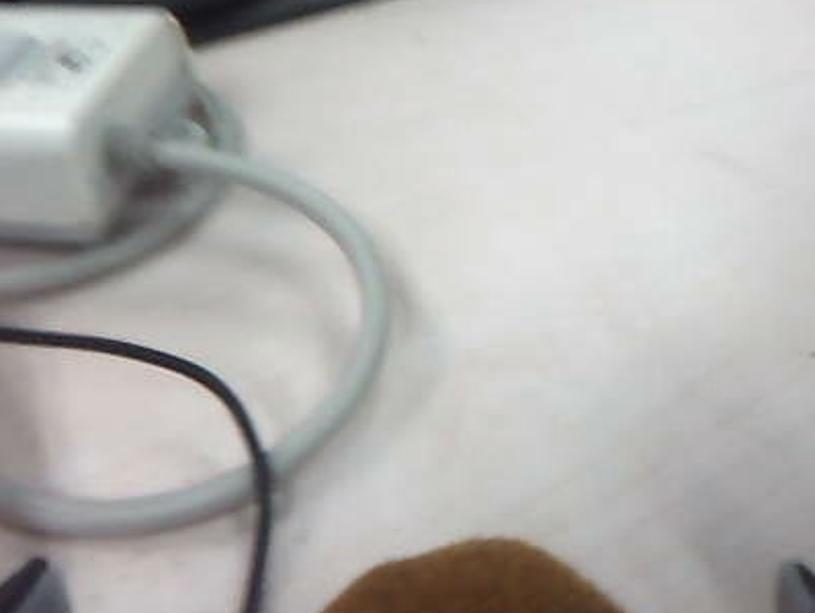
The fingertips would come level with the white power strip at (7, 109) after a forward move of 12.4cm.
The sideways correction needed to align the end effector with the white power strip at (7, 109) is 10.1cm to the left.
